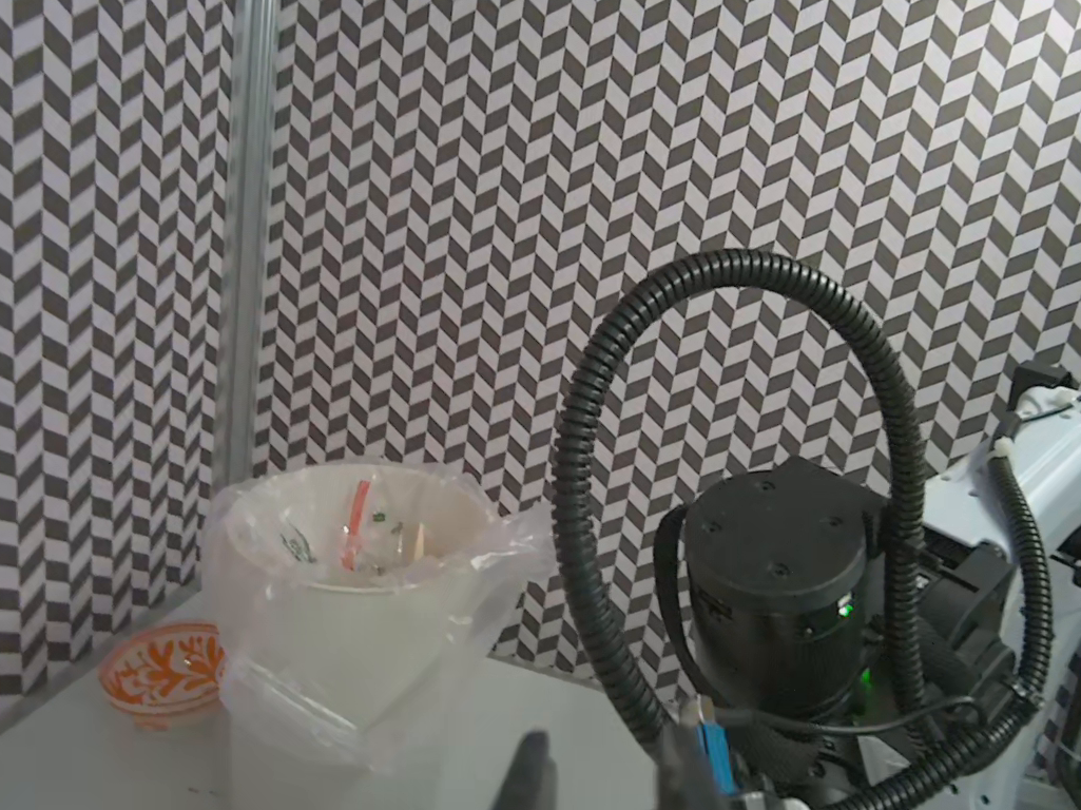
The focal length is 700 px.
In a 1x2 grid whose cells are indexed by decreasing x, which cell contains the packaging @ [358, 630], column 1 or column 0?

Column 1.

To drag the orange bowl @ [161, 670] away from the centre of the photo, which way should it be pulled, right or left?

Left.

